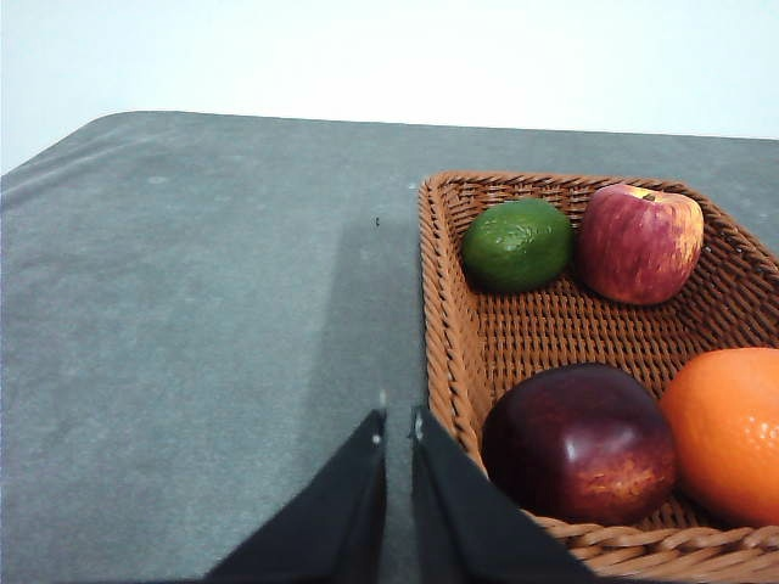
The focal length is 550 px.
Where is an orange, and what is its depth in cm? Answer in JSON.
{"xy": [721, 402], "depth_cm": 20.9}
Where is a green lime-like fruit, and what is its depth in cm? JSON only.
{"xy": [517, 243], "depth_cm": 33.0}
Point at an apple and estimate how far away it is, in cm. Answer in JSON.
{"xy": [639, 242], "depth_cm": 31.9}
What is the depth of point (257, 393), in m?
0.29
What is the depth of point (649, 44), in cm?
66.3
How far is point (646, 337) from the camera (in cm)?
33.0
